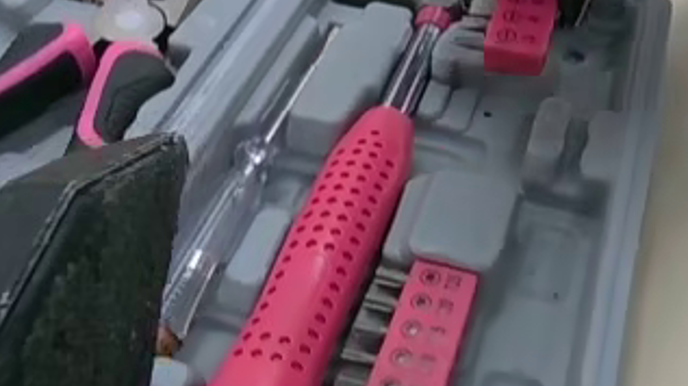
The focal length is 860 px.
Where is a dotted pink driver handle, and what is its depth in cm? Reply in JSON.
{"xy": [268, 378], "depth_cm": 17.3}
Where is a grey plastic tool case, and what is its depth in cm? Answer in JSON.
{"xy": [532, 165], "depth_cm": 23.3}
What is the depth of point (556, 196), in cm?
23.1
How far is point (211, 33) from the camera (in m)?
0.26
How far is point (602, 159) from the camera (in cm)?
23.5
